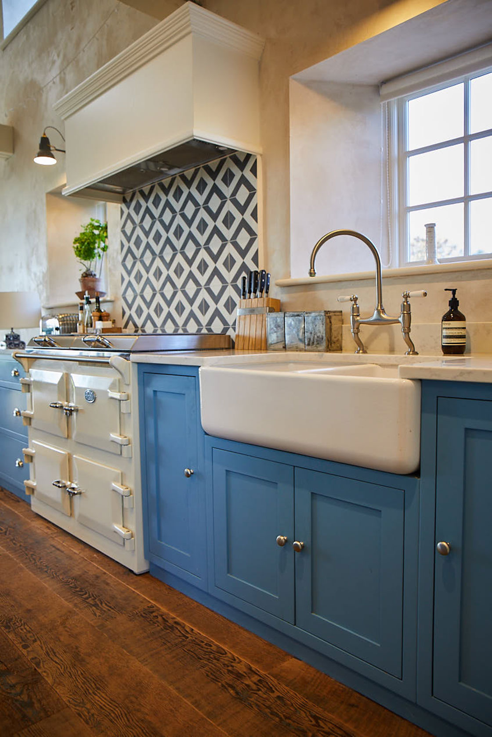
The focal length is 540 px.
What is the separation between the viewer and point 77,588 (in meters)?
2.08

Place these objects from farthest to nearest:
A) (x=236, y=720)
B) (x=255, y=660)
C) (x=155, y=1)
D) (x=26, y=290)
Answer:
(x=26, y=290)
(x=155, y=1)
(x=255, y=660)
(x=236, y=720)

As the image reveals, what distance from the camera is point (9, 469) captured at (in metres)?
3.35

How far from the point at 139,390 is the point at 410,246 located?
132cm

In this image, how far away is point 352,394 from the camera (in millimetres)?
1268

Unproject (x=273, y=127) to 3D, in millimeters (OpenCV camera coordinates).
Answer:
(128, -1111, 2498)

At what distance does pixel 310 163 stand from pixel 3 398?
228cm

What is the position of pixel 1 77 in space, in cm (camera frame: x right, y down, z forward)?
(-233, -278, 517)

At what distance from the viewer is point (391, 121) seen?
239cm

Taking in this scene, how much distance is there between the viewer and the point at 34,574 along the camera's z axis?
7.25 ft

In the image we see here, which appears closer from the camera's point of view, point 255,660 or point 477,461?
point 477,461

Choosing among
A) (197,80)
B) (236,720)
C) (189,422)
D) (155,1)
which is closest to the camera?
(236,720)

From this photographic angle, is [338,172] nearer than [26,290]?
Yes

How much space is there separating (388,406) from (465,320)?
31.5 inches

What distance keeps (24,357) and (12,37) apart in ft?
12.3

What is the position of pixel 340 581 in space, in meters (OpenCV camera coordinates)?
(0.24, 0.55, 1.40)

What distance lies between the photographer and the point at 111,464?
2.26 meters

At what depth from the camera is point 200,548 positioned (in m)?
1.87

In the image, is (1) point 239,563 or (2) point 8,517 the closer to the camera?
(1) point 239,563

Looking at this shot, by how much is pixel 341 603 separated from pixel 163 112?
2152mm

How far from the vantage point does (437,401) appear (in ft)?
3.86

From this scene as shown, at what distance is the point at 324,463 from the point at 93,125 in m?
2.47

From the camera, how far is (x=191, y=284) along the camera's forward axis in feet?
9.80
